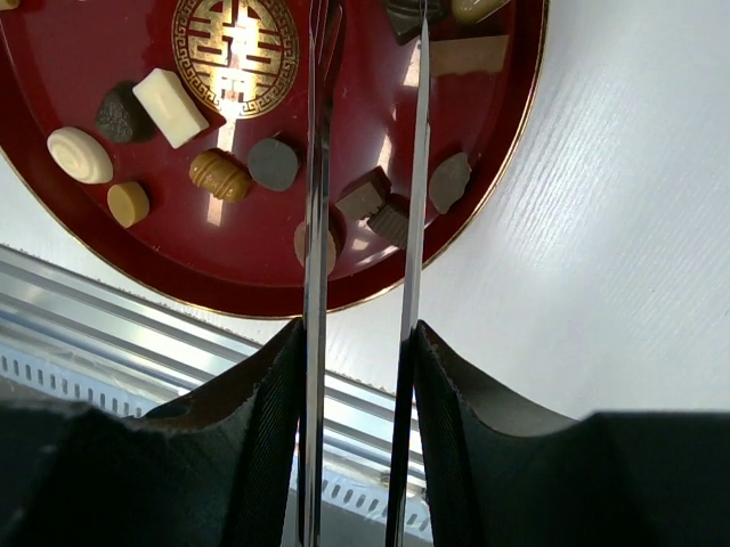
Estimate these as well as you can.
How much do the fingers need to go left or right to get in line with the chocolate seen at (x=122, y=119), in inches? 5.2 inches to the left.
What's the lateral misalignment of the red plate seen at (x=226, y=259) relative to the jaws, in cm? 8.8 centimetres to the left.
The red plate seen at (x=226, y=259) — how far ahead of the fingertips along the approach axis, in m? 0.109 metres.
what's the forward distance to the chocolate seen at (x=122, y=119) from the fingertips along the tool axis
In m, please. 0.137 metres.
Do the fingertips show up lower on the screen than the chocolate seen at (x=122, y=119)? Yes.
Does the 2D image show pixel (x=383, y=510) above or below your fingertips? Below.
